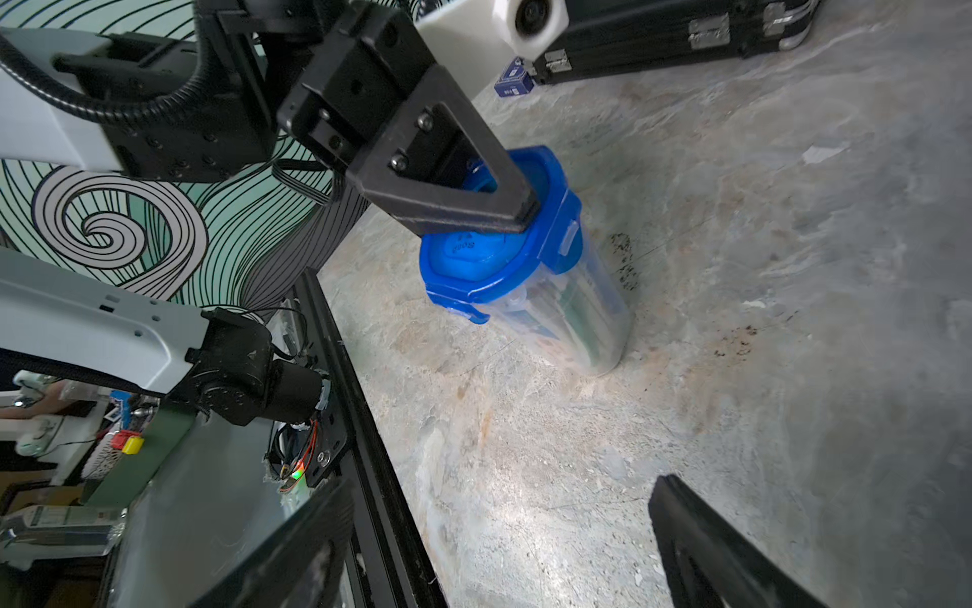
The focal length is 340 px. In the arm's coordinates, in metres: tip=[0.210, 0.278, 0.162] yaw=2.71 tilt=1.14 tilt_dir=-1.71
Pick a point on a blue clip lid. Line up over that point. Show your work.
Blue clip lid: pixel (474, 267)
Spot straight below the gripper: (633, 525)
Offset right in the image ≈ -0.019 m
Offset up in the image ≈ 0.091 m
Image right, in the arm's axes = (cos(yaw), sin(yaw)) = (cos(2.71), sin(2.71)) = (-0.908, 0.418)
Image up, in the arm's axes = (-sin(yaw), cos(yaw)) = (-0.418, -0.908)
Move = offset right × image right + offset up × image up = -0.019 × (-0.908, 0.418) + 0.091 × (-0.418, -0.908) = (-0.021, -0.091) m
Target = tip + move = (0.210, 0.278) + (-0.021, -0.091) = (0.189, 0.187) m
Length of the move = √((-0.021)² + (-0.091)²) = 0.093 m
Lined up to begin with (within 0.02 m)? 0.093 ≥ 0.02, so no
